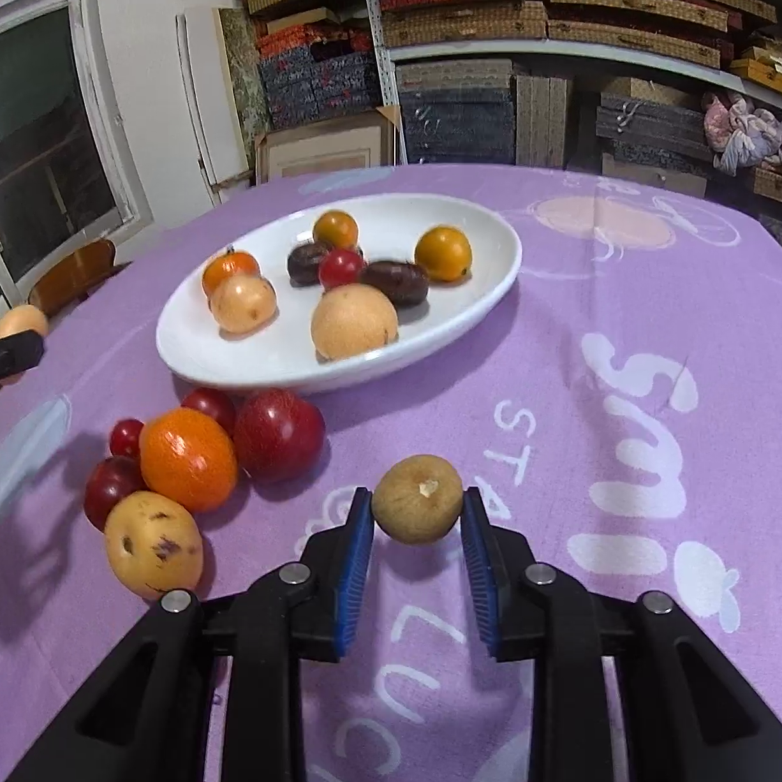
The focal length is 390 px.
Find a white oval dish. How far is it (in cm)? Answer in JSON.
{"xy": [274, 356], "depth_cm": 22.4}
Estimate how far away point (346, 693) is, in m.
0.106
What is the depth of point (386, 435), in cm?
18.4
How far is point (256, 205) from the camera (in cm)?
55.0
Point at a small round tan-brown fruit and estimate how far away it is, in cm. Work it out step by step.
Pixel: (420, 497)
Opposite edges: (386, 533), (453, 467)
Span in pixels = sqrt((453 - 386)^2 + (533 - 467)^2) = 94 px
Actual span ≈ 2.8 cm
Distance from the camera = focal length * actual span / span in pixels = 390 * 2.8 / 94 = 11.6 cm
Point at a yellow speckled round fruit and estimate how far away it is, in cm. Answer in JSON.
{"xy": [441, 252], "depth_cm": 23.6}
